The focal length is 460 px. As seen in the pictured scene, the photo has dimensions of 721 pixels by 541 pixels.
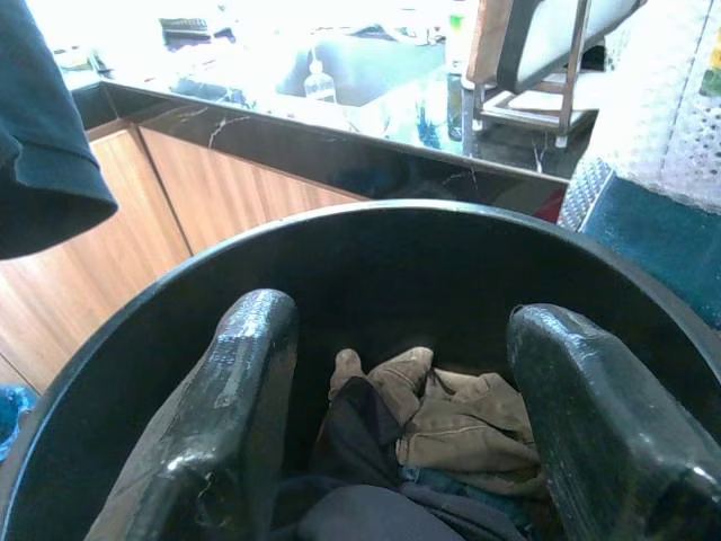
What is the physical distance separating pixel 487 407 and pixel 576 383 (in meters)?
0.279

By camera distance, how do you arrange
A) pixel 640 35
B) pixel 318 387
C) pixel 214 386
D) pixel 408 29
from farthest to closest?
1. pixel 408 29
2. pixel 318 387
3. pixel 640 35
4. pixel 214 386

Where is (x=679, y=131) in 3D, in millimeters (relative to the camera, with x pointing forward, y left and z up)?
(266, -185, 81)

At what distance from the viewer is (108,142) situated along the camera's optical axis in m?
1.147

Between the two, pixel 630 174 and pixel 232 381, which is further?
pixel 630 174

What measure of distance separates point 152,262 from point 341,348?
1188 mm

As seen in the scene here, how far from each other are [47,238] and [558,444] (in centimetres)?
30.6

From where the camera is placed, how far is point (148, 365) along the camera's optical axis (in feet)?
0.871

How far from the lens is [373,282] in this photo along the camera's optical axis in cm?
34.4

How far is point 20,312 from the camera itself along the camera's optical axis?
1142 millimetres

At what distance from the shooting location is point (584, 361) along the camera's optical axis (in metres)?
0.070

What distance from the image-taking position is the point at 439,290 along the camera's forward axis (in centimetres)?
33.6

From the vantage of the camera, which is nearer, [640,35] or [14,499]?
[14,499]

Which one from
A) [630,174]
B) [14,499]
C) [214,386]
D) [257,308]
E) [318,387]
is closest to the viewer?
[214,386]

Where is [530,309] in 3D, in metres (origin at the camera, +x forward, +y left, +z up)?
(0.095, -0.035, -0.008)

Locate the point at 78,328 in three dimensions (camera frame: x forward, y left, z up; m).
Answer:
(1.282, 0.813, -0.168)

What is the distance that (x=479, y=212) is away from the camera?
11.38 inches

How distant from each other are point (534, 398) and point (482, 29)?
18.37 inches

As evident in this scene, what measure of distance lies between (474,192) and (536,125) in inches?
4.13

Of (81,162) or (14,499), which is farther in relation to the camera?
(81,162)

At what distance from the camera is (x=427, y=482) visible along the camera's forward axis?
312 millimetres

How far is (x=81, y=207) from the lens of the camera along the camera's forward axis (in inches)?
11.07

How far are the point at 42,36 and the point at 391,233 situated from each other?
23.6cm
